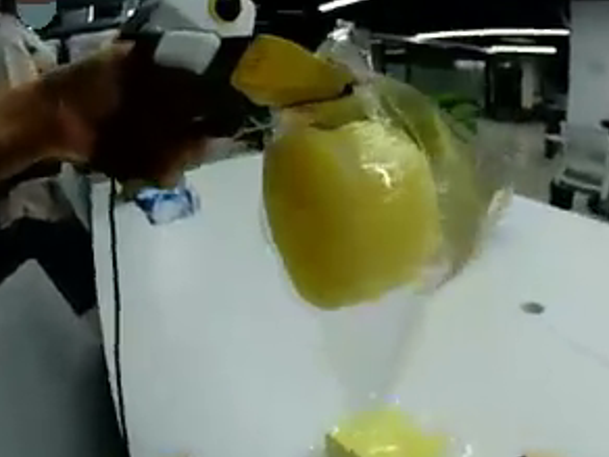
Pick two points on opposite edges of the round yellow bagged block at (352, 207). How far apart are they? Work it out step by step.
True size ≈ 6.2 cm
Edge pixels: (272, 228), (434, 187)
Size in the image = sqrt((434 - 272)^2 + (228 - 187)^2) = 167 px
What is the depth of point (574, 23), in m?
4.46
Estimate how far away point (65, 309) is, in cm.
51.4
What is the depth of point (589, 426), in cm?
41.2
